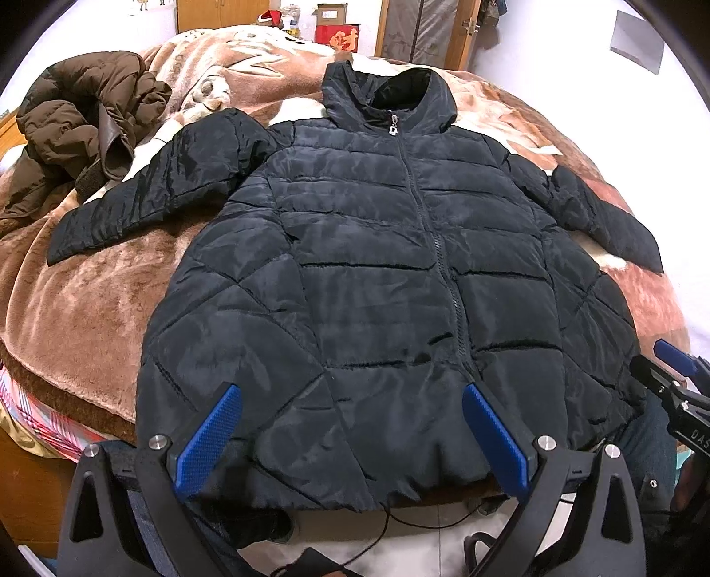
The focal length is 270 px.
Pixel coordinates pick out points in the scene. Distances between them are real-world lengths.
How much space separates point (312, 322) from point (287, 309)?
0.020 m

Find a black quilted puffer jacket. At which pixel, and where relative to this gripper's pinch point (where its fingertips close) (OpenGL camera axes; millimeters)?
(376, 284), offset (20, 50, -78)

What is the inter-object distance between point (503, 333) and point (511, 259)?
0.089 meters

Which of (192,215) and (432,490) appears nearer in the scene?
(432,490)

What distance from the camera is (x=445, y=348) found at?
18.6 centimetres

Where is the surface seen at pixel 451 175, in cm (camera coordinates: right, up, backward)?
(13.3, 17.1, -31.4)

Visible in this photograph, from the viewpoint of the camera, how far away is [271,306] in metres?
0.173

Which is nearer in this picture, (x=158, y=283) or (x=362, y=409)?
(x=362, y=409)

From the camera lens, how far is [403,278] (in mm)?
214

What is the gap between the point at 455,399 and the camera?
164mm

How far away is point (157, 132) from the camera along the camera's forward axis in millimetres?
373

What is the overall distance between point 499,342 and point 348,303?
4.74 inches

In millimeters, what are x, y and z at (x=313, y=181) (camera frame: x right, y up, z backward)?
(-41, 135, -276)

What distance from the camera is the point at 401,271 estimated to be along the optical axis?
0.218 metres

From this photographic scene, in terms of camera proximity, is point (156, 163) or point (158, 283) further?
point (156, 163)

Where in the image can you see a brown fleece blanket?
[79, 302]

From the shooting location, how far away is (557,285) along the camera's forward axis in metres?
0.224

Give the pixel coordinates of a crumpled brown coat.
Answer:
[84, 128]

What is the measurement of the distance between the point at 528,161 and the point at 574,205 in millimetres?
129

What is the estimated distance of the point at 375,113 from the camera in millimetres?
378
